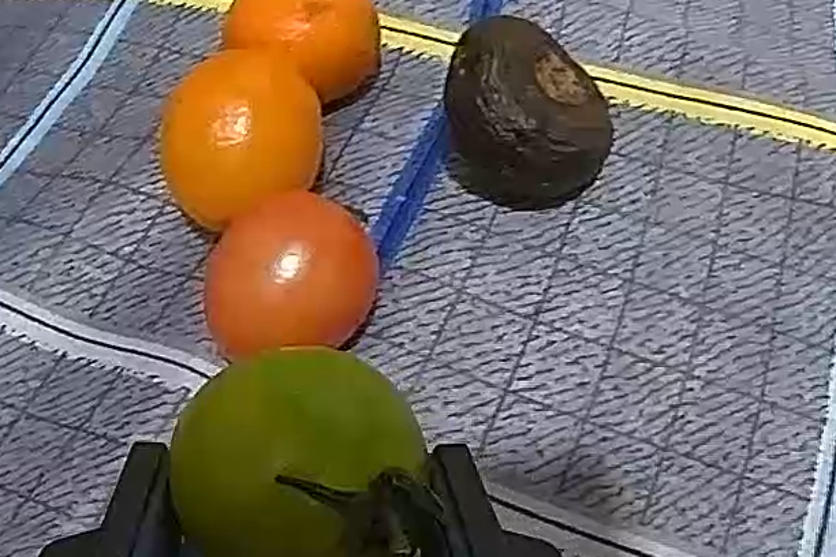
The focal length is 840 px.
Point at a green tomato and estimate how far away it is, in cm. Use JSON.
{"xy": [320, 419], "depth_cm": 9.9}
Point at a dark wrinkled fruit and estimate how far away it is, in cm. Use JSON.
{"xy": [525, 111], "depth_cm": 16.1}
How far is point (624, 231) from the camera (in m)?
0.170
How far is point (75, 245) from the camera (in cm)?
18.7
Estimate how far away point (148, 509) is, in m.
0.098
